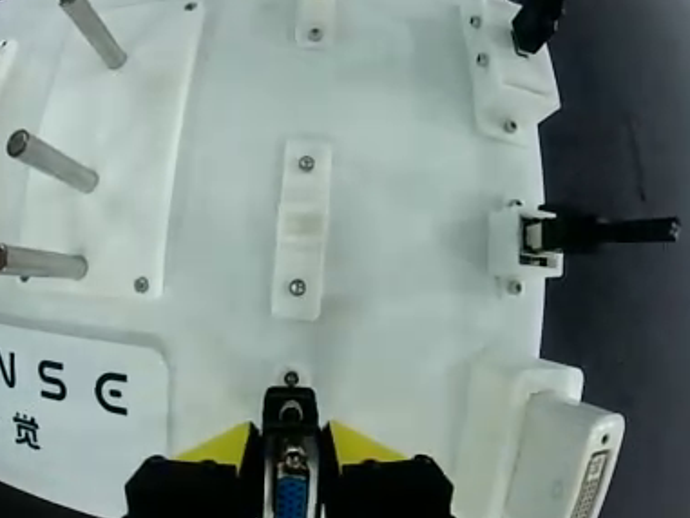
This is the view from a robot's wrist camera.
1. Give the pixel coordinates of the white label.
(31, 393)
